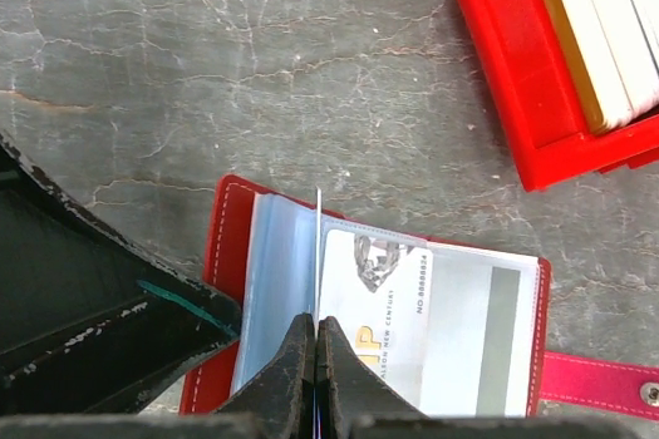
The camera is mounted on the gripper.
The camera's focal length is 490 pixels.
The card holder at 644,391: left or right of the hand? Right, that's it.
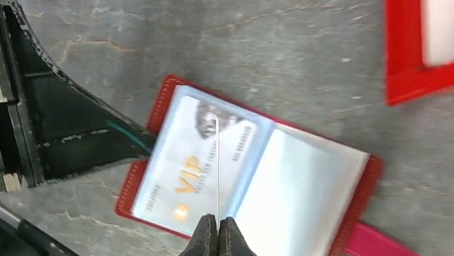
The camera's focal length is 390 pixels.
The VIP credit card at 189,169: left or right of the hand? Left, that's it.
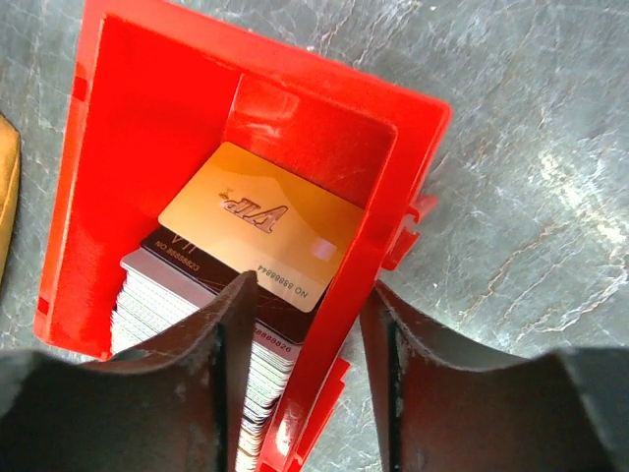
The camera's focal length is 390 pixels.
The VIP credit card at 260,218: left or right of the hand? Left, that's it.
